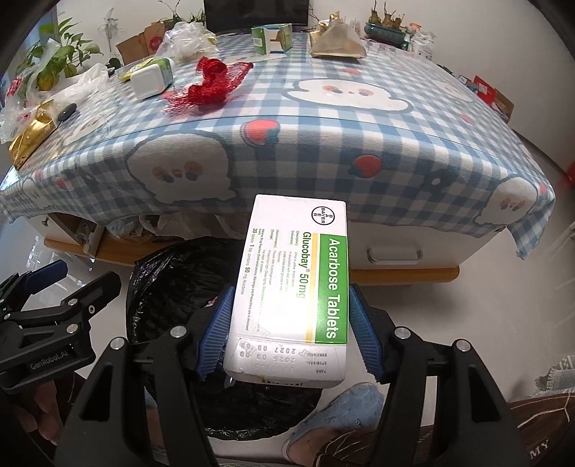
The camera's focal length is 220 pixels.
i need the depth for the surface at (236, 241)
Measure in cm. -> 31.1
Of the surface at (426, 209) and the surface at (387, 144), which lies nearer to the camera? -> surface at (387, 144)
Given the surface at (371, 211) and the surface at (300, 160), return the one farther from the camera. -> surface at (371, 211)
